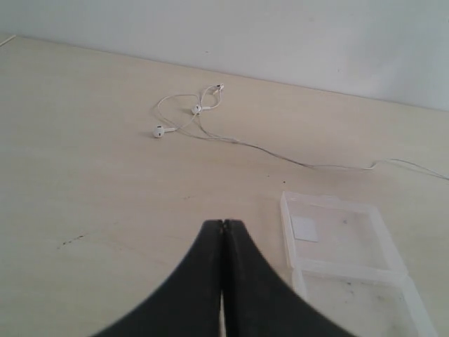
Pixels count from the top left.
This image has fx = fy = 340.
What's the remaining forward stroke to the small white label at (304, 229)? approximately 23.2 centimeters
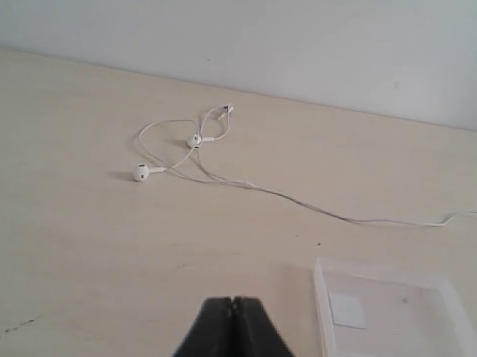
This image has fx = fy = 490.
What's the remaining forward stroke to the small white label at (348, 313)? approximately 23.0 centimeters
